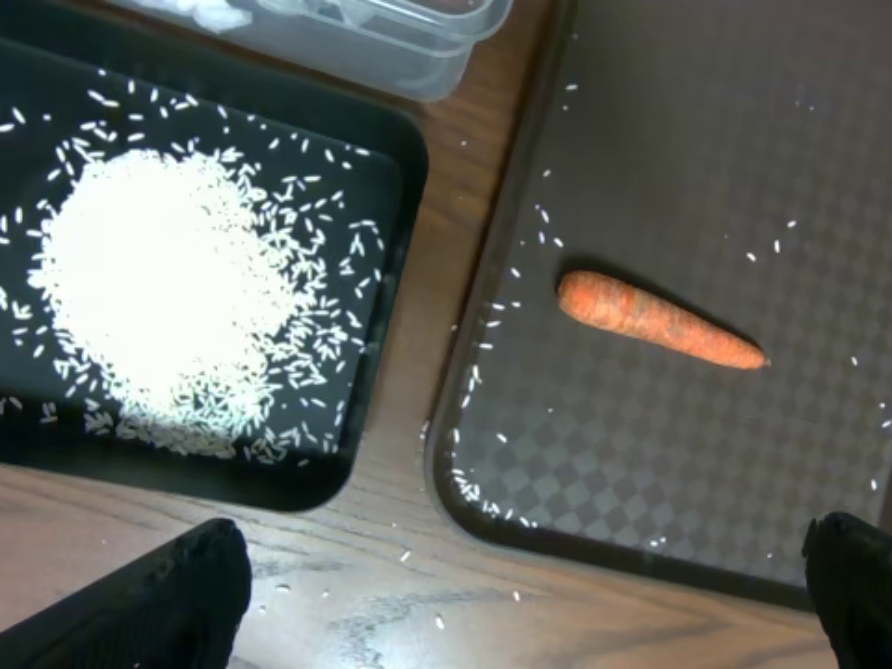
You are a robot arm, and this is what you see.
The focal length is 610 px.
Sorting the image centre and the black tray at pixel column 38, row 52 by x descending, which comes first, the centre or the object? the centre
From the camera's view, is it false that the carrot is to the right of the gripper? no
